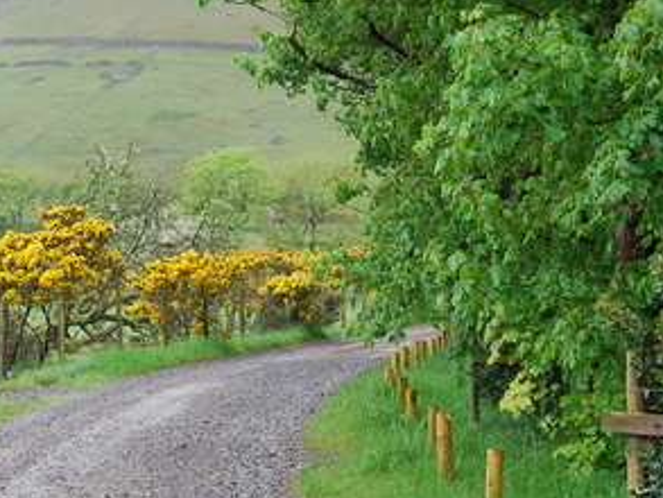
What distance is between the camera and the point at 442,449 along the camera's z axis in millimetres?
9948

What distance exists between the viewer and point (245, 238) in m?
45.8

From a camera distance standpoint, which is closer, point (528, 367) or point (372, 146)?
point (528, 367)

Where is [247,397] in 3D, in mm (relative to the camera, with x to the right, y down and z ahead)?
(-1566, 2742, 17708)

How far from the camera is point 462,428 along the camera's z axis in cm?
1250

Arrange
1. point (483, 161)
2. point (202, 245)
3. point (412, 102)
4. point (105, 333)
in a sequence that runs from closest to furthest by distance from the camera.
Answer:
point (483, 161)
point (412, 102)
point (105, 333)
point (202, 245)

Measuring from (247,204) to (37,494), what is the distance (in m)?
39.9

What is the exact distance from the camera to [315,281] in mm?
30938

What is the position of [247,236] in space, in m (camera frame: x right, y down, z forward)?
(-4.37, -0.65, 49.40)

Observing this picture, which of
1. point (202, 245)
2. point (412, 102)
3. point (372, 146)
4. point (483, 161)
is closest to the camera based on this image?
point (483, 161)

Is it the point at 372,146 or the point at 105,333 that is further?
the point at 105,333

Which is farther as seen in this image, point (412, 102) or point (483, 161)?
point (412, 102)

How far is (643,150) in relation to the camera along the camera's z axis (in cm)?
741

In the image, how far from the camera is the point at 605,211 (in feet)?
24.6

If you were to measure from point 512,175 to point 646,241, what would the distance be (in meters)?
1.64

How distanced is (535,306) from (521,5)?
3047 mm

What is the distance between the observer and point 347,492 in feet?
33.6

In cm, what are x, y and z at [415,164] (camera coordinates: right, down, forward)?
(91, -95, 1077)

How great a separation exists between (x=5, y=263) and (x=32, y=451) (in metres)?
11.6

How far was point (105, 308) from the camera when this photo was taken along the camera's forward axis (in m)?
26.9

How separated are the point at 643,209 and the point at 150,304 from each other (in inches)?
795

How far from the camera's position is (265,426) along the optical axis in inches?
581

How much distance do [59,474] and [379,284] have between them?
4.54 meters
